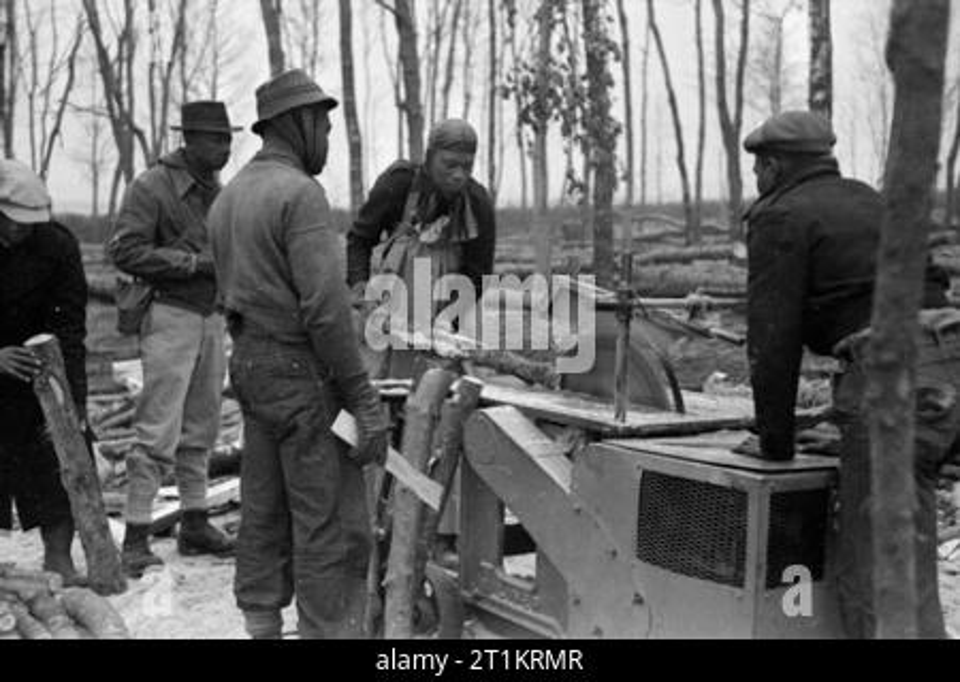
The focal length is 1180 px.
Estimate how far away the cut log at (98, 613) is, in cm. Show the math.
Endpoints: (62, 592), (129, 635)
Physical size ≈ 33.3 cm
Size in the image = √((129 - 62)² + (635 - 592)²) = 80 px
Depth = focal length × physical size / size in the image = 1180 × 33.3 / 80 = 491.2 cm
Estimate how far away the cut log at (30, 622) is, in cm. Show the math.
Endpoints: (10, 634), (52, 634)
Physical size ≈ 17.7 cm
Size in the image = 52 - 10 = 42 px
Depth = focal length × physical size / size in the image = 1180 × 17.7 / 42 = 497.3 cm
